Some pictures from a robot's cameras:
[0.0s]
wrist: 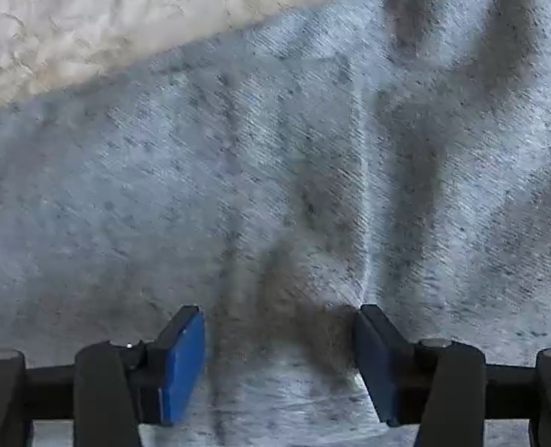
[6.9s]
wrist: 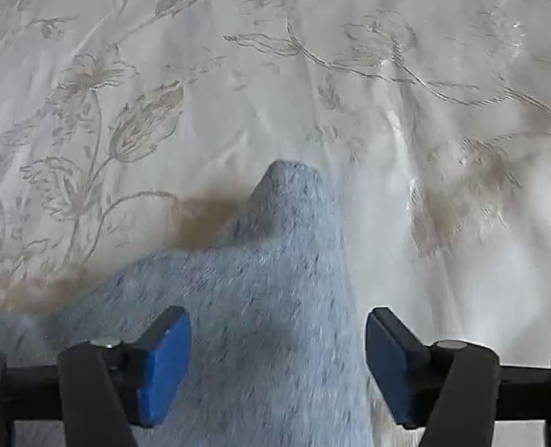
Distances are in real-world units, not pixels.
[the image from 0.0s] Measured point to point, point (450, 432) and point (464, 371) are 2.2 centimeters apart.
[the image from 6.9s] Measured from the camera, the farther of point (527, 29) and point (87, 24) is point (87, 24).
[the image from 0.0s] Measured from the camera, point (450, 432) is 6.9 centimeters away.
